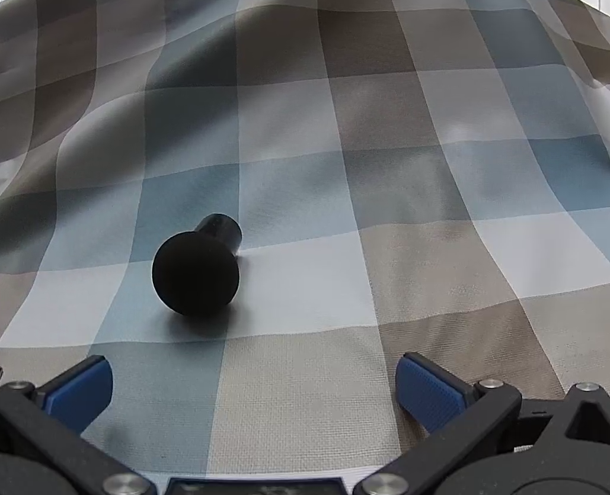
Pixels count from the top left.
**Depth reading at the surface at (405, 297)?
(A) 185 millimeters
(B) 356 millimeters
(C) 96 millimeters**
A

**Please report the distance between the lens and the surface at (57, 109).
(A) 305 millimeters
(B) 213 millimeters**
A

**How far from the camera would you say the surface at (66, 240) is?
(A) 148 millimeters
(B) 56 millimeters
(C) 91 millimeters
(D) 242 millimeters**
D

**What distance is the surface at (555, 283) from the camera at?
(A) 289 millimeters
(B) 178 millimeters**
B

**In this picture, how far from the camera is the surface at (229, 439)?
(A) 297 millimeters
(B) 136 millimeters**
B

**The surface at (517, 113): less than 100 millimeters from camera?
(A) Yes
(B) No**
B

**How far away from the viewer does the surface at (126, 66) sit?
(A) 76 millimeters
(B) 598 millimeters
(C) 150 millimeters
(D) 300 millimeters**
D

**Tell me how far it is between the surface at (57, 109) and the surface at (229, 439).
(A) 52 millimeters
(B) 167 millimeters
(C) 93 millimeters
(D) 300 millimeters**
D

